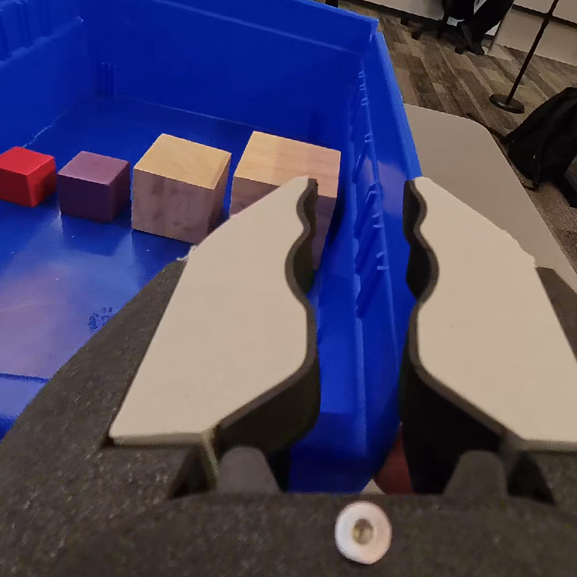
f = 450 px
Operator: Could you check if point (380, 5) is closer to the camera than 840 cm? True or false?
Robot: True
Operator: Could you check if point (496, 83) is closer to the camera than 690 cm? True or false?
Robot: True
Operator: Could you check if point (301, 220) is closer to the camera than 20 cm? True or false?
Robot: True
Operator: Could you check if point (314, 17) is closer to the camera than 50 cm? True or false?
Robot: True
Operator: Could you check if point (244, 58) is closer to the camera than 20 cm? True or false?
Robot: False
Operator: Could you check if point (560, 41) is closer to the camera than 700 cm? True or false?
Robot: True
